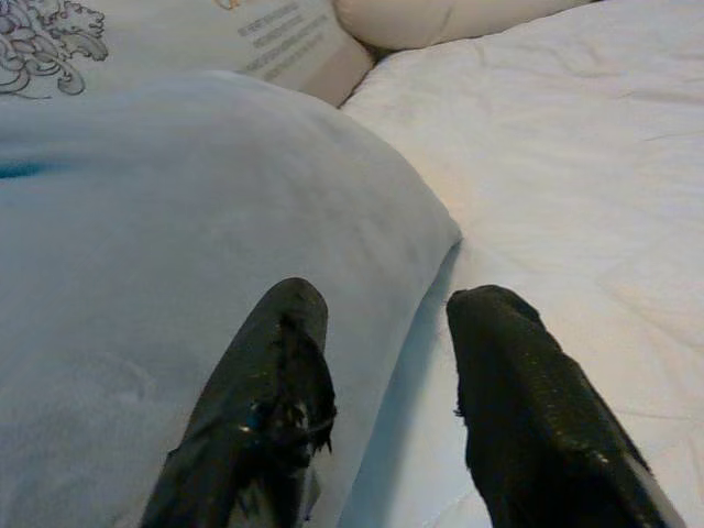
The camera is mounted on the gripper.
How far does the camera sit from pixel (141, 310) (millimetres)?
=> Somewhere near 141 millimetres.
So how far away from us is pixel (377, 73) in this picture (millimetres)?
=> It's 927 millimetres away.
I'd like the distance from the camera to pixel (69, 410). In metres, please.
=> 0.114 metres from the camera.
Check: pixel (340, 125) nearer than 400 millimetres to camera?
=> yes
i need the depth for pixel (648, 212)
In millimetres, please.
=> That's 347 millimetres.
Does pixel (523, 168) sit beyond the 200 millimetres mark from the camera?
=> yes
